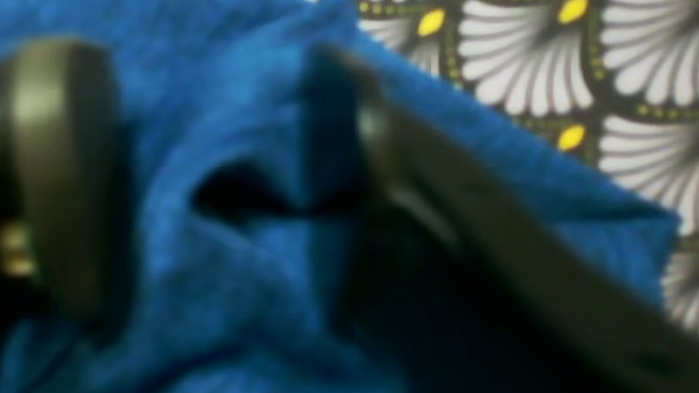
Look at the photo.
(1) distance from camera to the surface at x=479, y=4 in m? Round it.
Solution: 0.14
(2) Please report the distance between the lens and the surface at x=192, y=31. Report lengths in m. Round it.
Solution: 0.12
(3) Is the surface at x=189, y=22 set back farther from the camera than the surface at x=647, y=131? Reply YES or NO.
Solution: NO
